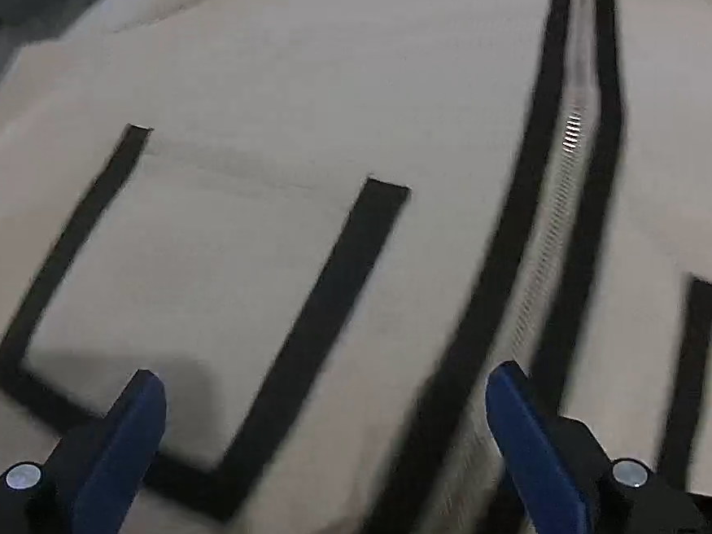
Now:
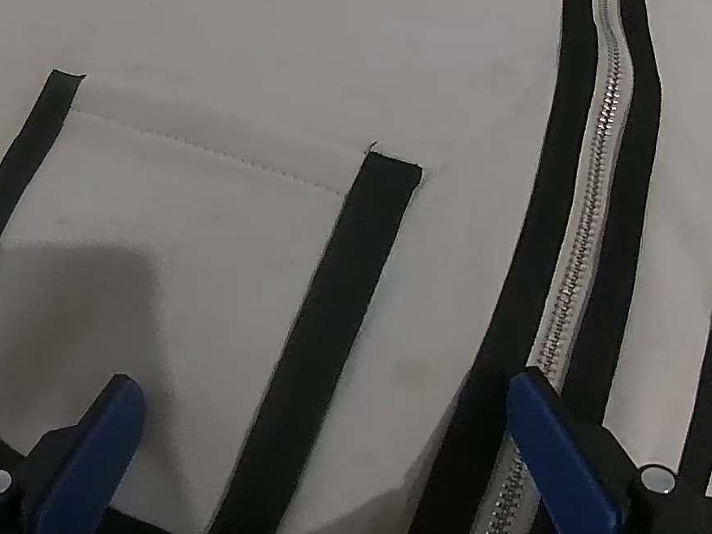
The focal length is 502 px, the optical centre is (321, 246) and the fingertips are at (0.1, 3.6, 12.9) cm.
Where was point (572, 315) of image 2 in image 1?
[540, 306]
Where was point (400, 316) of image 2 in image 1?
[383, 311]
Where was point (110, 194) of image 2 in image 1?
[166, 220]
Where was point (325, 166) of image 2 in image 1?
[333, 189]
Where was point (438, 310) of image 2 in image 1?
[415, 302]
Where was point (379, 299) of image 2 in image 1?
[367, 297]
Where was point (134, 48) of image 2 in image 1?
[192, 108]
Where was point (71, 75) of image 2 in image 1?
[142, 128]
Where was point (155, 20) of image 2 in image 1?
[208, 87]
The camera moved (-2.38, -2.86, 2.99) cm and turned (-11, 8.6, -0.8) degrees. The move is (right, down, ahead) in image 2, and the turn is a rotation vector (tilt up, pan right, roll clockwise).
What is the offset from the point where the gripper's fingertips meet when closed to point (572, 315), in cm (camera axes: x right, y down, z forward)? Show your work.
Match in image 1: (540, 306)
Lens distortion: large, but it has little effect on this depth
Corrected for the turn = (540, 306) rotated by (11, -8.6, 0.8) degrees = (454, 211)
Parallax in x = 454 - 572 = -118 px
Pixels from centre = 454 - 321 = 133 px
Depth = (focal length * move right - pixels from centre * move ahead) / parallax = (502 * (-2.38) - 133 * 2.99) / (-118) = (-1194.76 - 397.67) / (-118) = -1592.43 / (-118) = 13.5 cm
Right of the camera ≈ 7.5 cm
Down from the camera ≈ 2.0 cm
Offset = (right, down, depth) - fingertips = (7.5, 2.0, 13.5) - (0.1, 3.6, 12.9) = (7.4, -1.6, 0.6) cm
Between the fingers? no
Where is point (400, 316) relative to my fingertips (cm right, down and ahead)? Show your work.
Match in image 1: (383, 311)
Lens distortion: small
Corrected for the turn = (383, 311) rotated by (11, -8.6, 0.8) degrees = (307, 214)
Parallax in y = 214 - 316 = -102 px
Pixels from centre = 214 - 246 = -32 px
Depth = (focal length * move down - pixels from centre * move ahead) / parallax = (502 * (-2.86) - (-32) * 2.99) / (-102) = (-1435.72 - (-95.68)) / (-102) = -1340.04 / (-102) = 13.1 cm
Right of the camera = (x - centre x) * depth / focal length = (400 - 321) * 13.1 / 502 = 2.1 cm
Down from the camera = (y - centre y) * depth / focal length = (316 - 246) * 13.1 / 502 = 1.8 cm
Offset = (right, down, depth) - fingertips = (2.1, 1.8, 13.1) - (0.1, 3.6, 12.9) = (2.0, -1.8, 0.2) cm
Between the fingers? maybe
